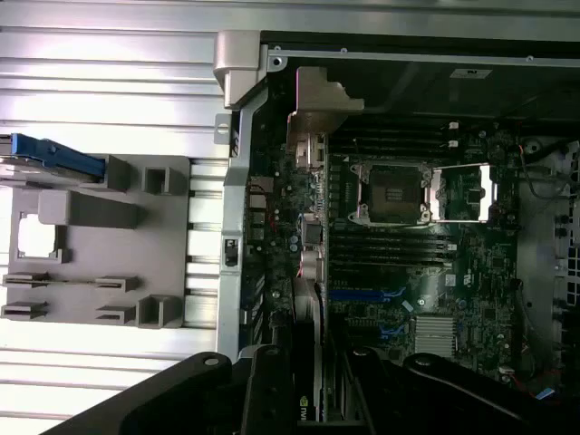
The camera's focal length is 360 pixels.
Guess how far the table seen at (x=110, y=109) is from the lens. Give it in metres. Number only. 0.442
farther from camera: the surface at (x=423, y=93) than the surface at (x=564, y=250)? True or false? False
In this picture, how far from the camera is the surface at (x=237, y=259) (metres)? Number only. 0.263
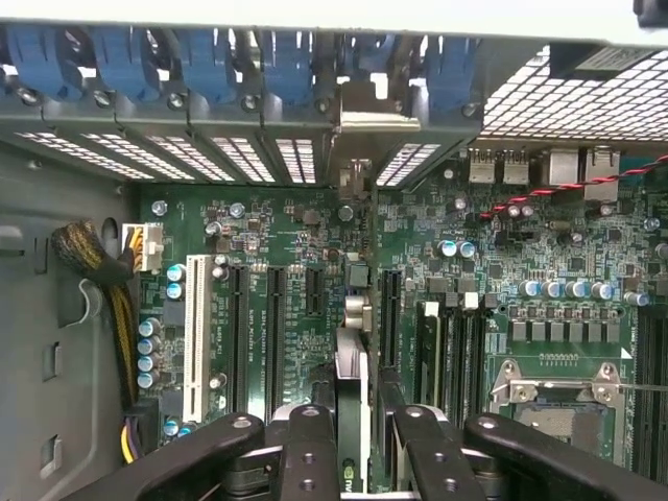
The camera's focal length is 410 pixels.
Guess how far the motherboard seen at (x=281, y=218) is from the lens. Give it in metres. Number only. 0.222
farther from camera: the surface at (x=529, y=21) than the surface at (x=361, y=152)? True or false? False
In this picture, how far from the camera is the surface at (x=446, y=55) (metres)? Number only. 0.098
